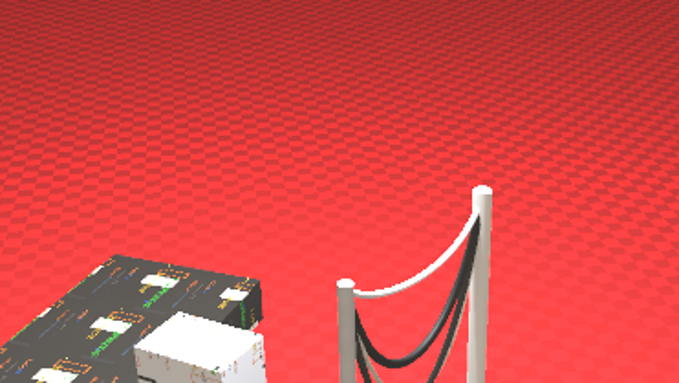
1. Give me the depth of the box seen at column 97, row 354. (Unit: meters)
It's about 1.20 metres away.
2. What's the range from the camera to the surface at column 668, row 251? (Unit: meters)
Its depth is about 1.48 metres.
3. Is the surface at column 599, row 334 or the surface at column 233, row 229 the nearer one?
Looks like the surface at column 599, row 334.
4. So how far is the box seen at column 97, row 354 from the surface at column 573, row 339? (Unit: meters)
Looks like 0.54 metres.
5. Along the viewing direction, how far away is the surface at column 573, row 339? (Unit: meters)
Looks like 1.29 metres.
6. The surface at column 348, row 376 is how far from the camera? (Unit: meters)
It's 0.80 metres away.
7. Work out how far the surface at column 646, row 325 is from the camera's viewpoint. (Unit: meters)
1.31 metres, roughly.
